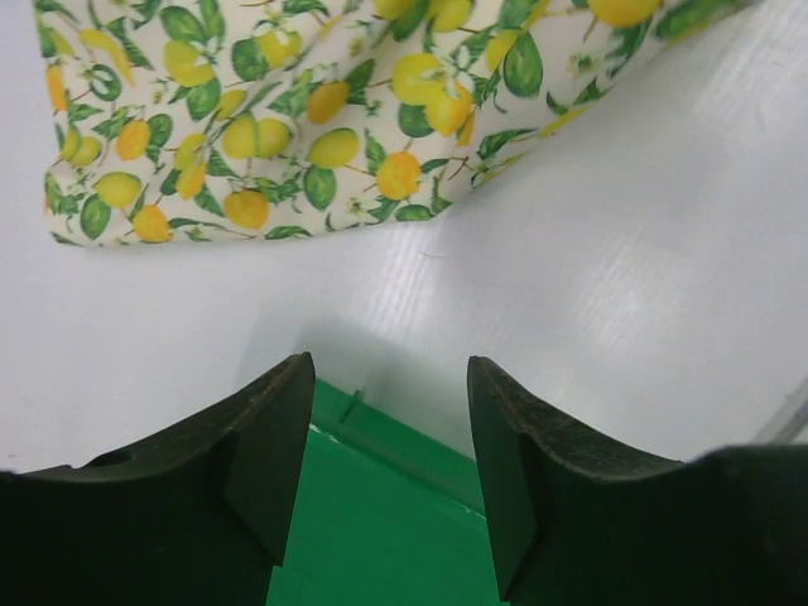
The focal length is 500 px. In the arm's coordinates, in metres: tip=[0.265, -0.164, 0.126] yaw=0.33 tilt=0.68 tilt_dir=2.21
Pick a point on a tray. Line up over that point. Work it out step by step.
Tray: at (392, 543)
Going straight down, the gripper lands at: (449, 288)
Gap right in the picture ≈ -0.036 m
Gap up in the picture ≈ -0.165 m
Picture right, in the arm's axes = (cos(yaw), sin(yaw)) = (cos(0.33), sin(0.33)) = (0.946, 0.324)
Picture up, in the arm's axes = (-sin(yaw), cos(yaw)) = (-0.324, 0.946)
Move = gap right * picture right + gap up * picture up = -0.036 * (0.946, 0.324) + (-0.165) * (-0.324, 0.946) = (0.019, -0.168) m
Target = tip + move = (0.265, -0.164) + (0.019, -0.168) = (0.284, -0.332) m
Distance to move = sqrt(0.019^2 + (-0.168)^2) = 0.169 m
Lined up before the move (within 0.02 m)? 0.169 >= 0.02, so no
